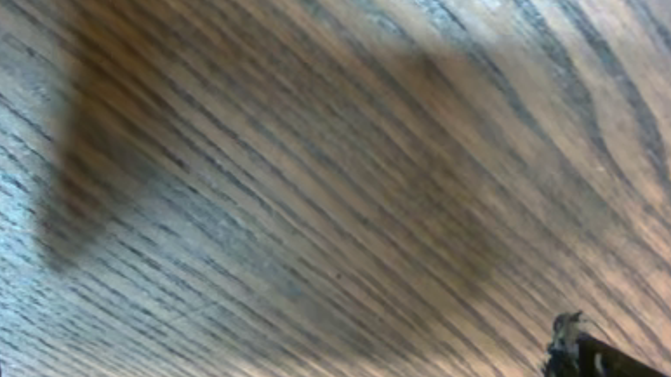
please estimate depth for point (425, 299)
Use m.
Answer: 0.118 m
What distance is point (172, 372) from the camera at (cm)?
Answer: 12.2 cm
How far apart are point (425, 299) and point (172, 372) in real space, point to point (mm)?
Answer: 56 mm
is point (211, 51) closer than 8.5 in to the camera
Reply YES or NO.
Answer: YES
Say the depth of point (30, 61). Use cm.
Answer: 8.4 cm
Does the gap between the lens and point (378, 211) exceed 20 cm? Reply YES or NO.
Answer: NO
